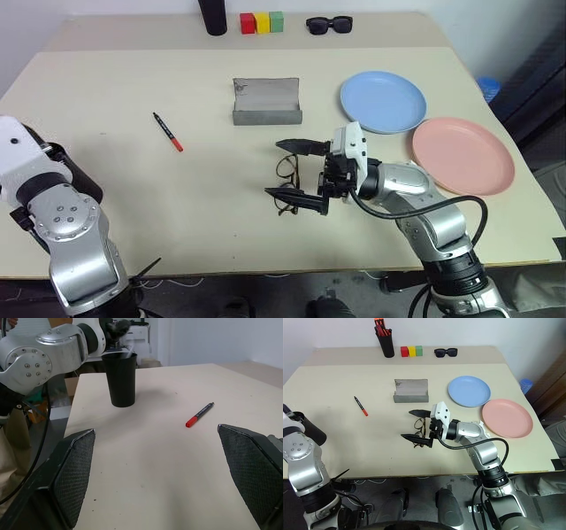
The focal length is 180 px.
**Question:** how much further back is point [107, 443] compared to point [84, 493]
Use millimetres. Reply in plain English.
**Answer:** Taking point [84, 493] as the reference, point [107, 443] is farther away by 211 millimeters.

**Question:** how much further back is the black cup at pixel [120, 378] compared to point [57, 454]
Use millimetres. Reply in plain English.
**Answer:** Taking point [57, 454] as the reference, the black cup at pixel [120, 378] is farther away by 304 millimeters.

**Question:** how much further back is point [132, 429] compared to point [273, 519]
Use millimetres. Reply in plain English.
**Answer:** Taking point [273, 519] as the reference, point [132, 429] is farther away by 261 millimeters.

**Question:** how far away is point [142, 487] from the camera in this shot
Use millimetres. Reply in plain English.
**Answer:** The distance from the camera to point [142, 487] is 212 millimeters.

